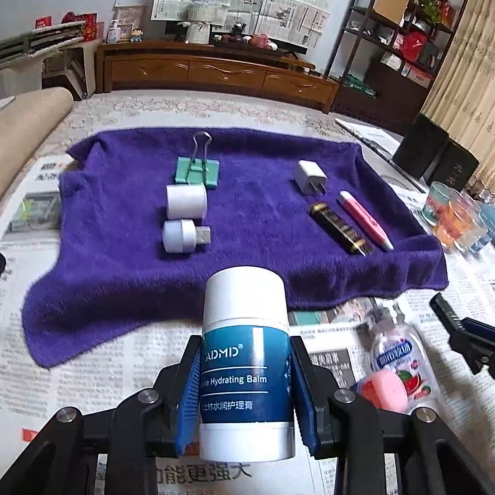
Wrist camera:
Between the white charger and the white USB light, the greater distance from the camera belongs to the white charger.
Of the green binder clip and the white roll, the lower depth value goes to the white roll.
Width-wise, the white charger comes in at 36 mm.
The range from the camera to the pink highlighter is 271 mm.
